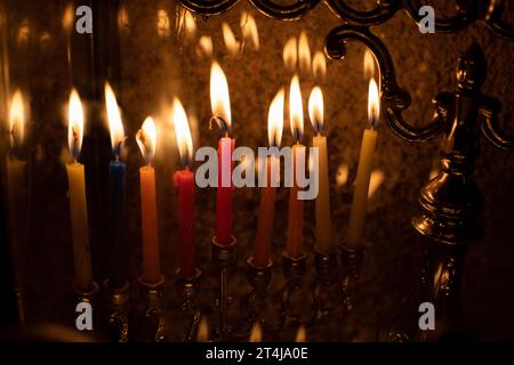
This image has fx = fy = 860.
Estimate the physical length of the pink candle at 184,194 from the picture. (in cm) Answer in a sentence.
My estimate is 9.1 cm.
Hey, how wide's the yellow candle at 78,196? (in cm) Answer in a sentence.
I'd put it at 0.7 cm.
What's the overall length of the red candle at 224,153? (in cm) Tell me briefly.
9.4 cm, roughly.
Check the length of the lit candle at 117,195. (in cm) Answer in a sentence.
It comes to about 10.3 cm.
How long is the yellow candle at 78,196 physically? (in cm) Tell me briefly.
Around 10.2 cm long.
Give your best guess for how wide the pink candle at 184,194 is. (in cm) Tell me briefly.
Around 0.7 cm across.
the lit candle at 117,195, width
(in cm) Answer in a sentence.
It's about 0.7 cm across.
